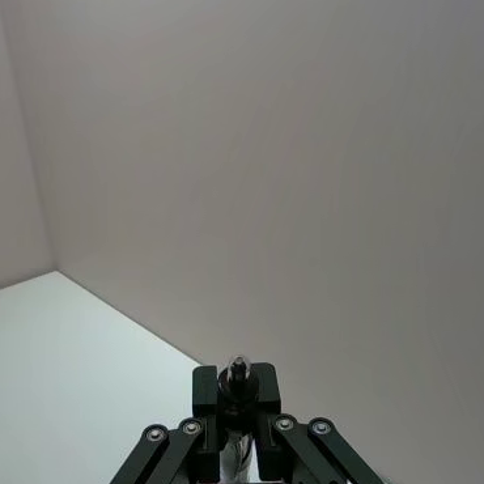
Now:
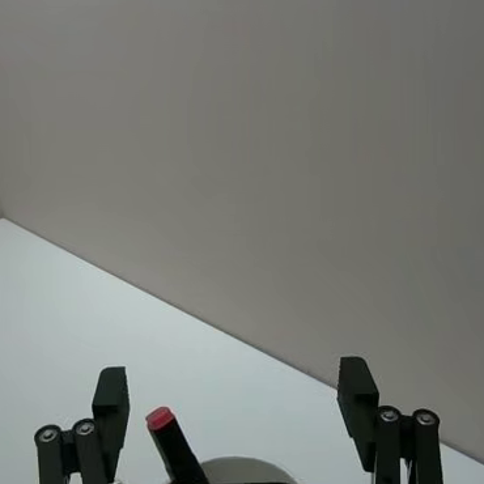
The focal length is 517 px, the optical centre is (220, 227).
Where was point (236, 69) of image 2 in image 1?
[292, 170]
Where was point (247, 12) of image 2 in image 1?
[307, 126]
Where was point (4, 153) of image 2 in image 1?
[67, 212]
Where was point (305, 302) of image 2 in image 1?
[339, 377]
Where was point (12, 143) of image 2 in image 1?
[77, 204]
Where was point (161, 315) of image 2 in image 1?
hidden
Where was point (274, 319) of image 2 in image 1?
[308, 390]
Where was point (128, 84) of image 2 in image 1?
[194, 169]
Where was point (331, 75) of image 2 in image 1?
[376, 185]
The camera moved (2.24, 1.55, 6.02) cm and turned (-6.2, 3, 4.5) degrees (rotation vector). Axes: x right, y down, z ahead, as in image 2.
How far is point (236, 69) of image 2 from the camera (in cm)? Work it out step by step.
Match in image 1: (292, 170)
Lens distortion: small
With the camera's turn undone = (292, 170) rotated by (6.2, -3, -4.5) degrees = (259, 108)
Disparity in y = 108 - 69 = 39 px
Pixels from centre = 108 - 227 = -119 px
Depth = (focal length * move down - pixels from centre * move ahead) / disparity = (517 * 1.55 - (-119) * 6.02) / 39 = (801.35 - (-716.38)) / 39 = 1517.73 / 39 = 38.9 cm
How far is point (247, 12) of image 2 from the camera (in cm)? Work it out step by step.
Match in image 1: (307, 126)
Lens distortion: small
With the camera's turn undone = (307, 126) rotated by (6.2, -3, -4.5) degrees = (271, 62)
Disparity in y = 62 - 12 = 50 px
Pixels from centre = 62 - 227 = -165 px
Depth = (focal length * move down - pixels from centre * move ahead) / disparity = (517 * 1.55 - (-165) * 6.02) / 50 = (801.35 - (-993.3)) / 50 = 1794.65 / 50 = 35.9 cm
